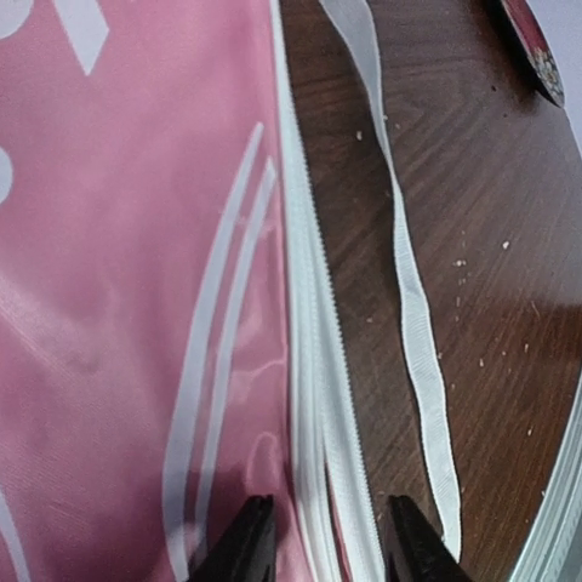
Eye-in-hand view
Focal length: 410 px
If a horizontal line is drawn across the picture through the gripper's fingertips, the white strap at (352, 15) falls above it.
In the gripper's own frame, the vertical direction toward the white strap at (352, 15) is up.
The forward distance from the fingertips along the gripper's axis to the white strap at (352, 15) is 12.2 centimetres.
